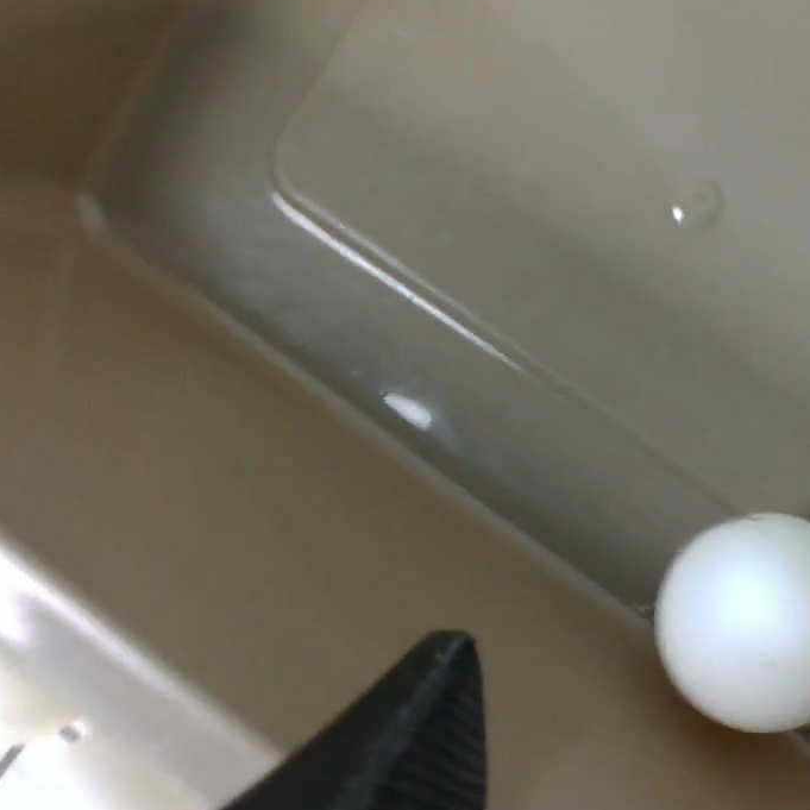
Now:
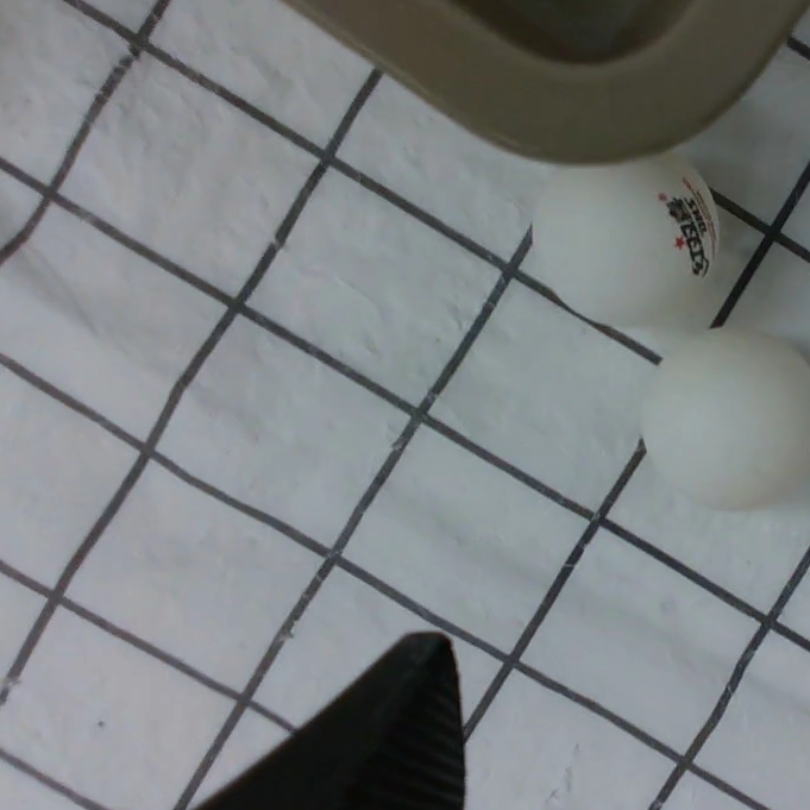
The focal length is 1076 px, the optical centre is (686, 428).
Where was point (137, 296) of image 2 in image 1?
out of view
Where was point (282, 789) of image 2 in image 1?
on the gripper
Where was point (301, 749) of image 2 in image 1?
on the gripper
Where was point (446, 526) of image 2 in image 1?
out of view
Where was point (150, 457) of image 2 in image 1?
out of view
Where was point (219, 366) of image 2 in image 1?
out of view
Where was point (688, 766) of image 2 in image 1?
out of view
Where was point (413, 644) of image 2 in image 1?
on the gripper
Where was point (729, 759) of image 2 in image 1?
out of view
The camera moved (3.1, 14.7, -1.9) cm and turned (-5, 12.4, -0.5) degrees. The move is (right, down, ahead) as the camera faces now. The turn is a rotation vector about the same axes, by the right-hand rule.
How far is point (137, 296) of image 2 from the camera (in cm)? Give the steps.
Match in image 1: out of view, so can't triangulate
Depth ≈ 25.0 cm
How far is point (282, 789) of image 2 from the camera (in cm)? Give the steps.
Match in image 1: it moves with the camera, so can't triangulate
Depth ≈ 8.4 cm
